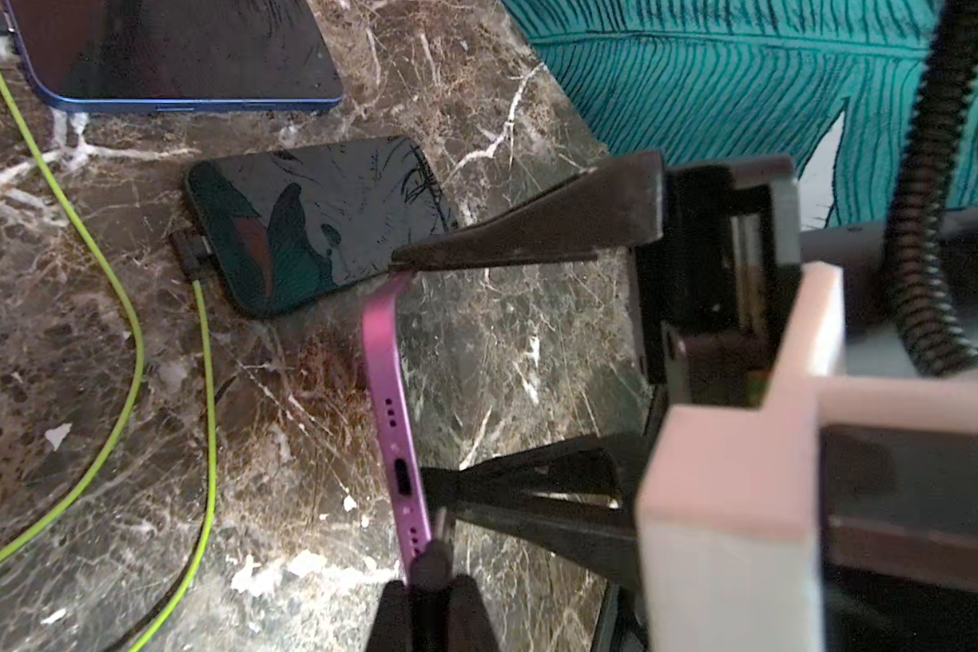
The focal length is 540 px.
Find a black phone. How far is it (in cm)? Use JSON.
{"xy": [308, 216], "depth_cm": 26.4}
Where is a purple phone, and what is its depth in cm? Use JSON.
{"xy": [382, 349], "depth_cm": 11.2}
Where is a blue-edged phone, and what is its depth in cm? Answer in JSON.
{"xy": [137, 37], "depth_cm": 23.7}
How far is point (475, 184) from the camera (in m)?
0.369
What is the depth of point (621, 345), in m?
0.414
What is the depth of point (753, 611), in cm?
6.3
